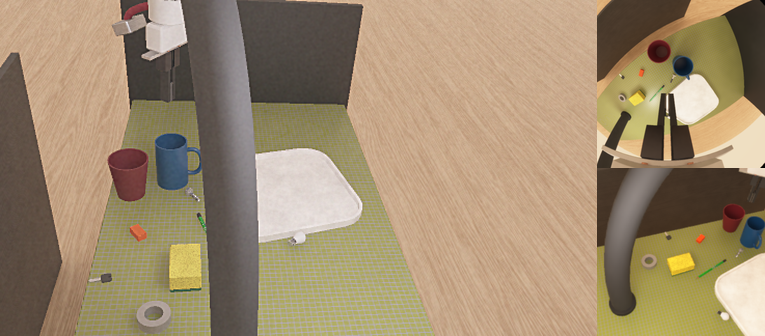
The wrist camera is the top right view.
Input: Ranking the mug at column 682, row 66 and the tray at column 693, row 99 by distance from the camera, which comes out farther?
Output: The tray
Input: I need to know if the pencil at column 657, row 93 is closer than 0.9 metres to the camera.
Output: Yes
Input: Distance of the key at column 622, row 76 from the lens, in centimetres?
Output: About 33.6 centimetres
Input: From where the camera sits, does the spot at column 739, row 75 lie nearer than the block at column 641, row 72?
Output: No
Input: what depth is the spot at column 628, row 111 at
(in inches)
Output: About 17.3 inches
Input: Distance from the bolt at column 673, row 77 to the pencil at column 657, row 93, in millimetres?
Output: About 124 millimetres
